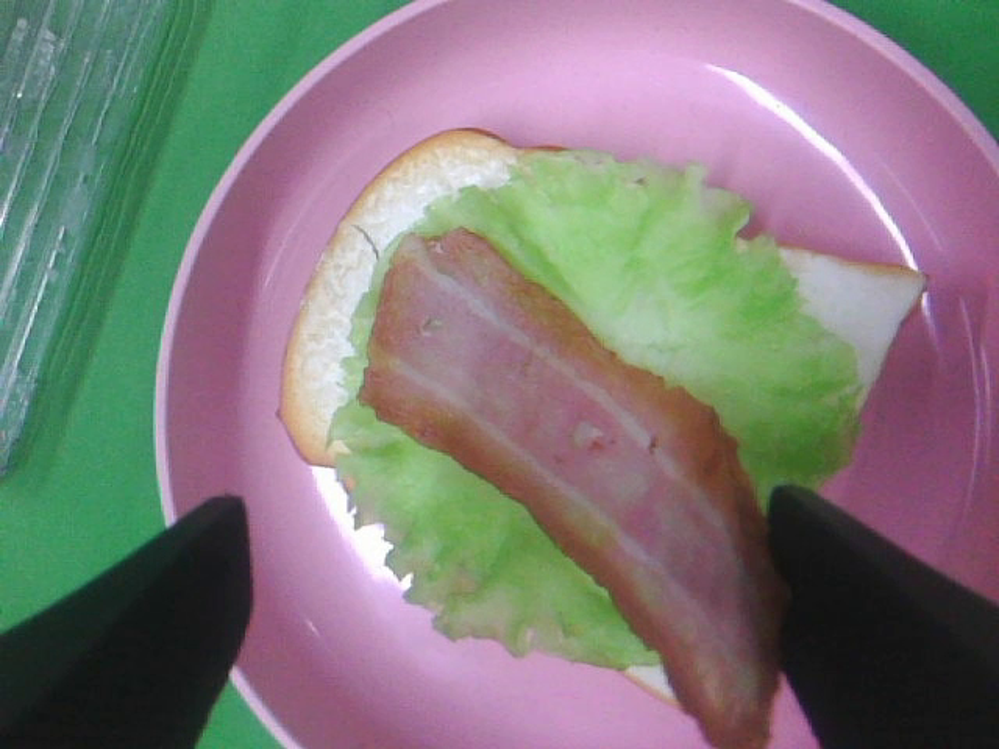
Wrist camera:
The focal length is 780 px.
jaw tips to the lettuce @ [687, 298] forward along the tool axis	3 inches
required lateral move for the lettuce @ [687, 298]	right
